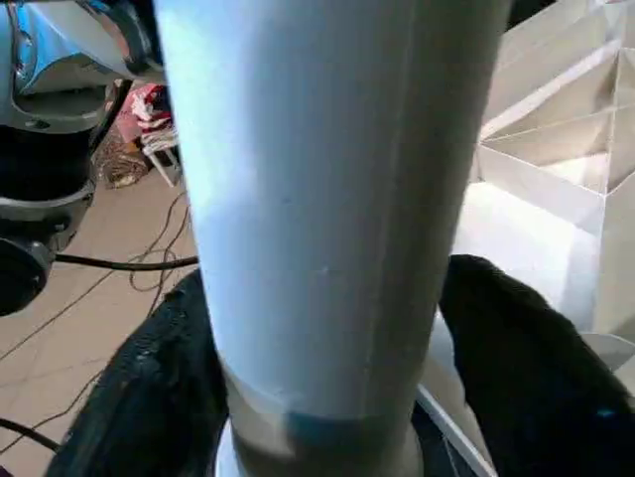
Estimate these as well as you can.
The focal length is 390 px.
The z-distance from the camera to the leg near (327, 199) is 5 centimeters.
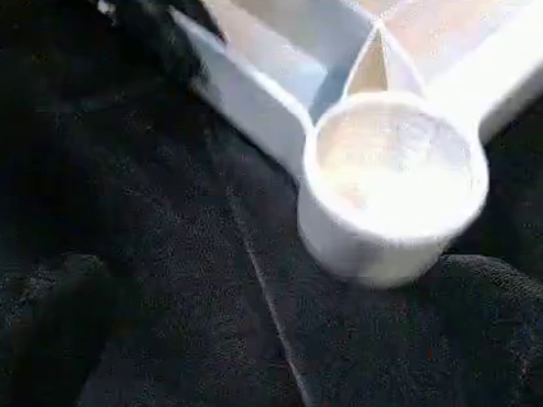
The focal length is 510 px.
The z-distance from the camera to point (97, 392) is 16 centimeters.
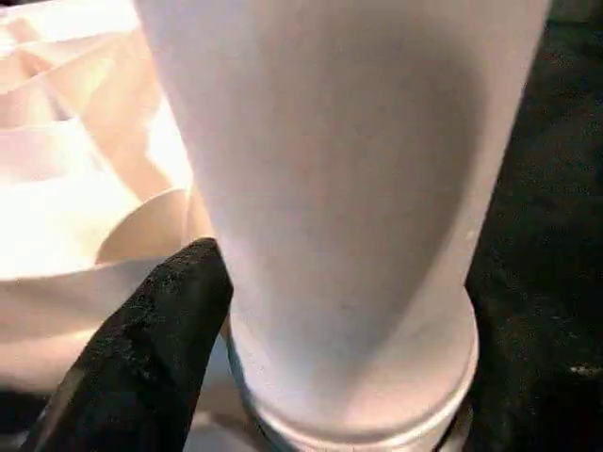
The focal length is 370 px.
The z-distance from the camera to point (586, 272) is 17 centimeters.
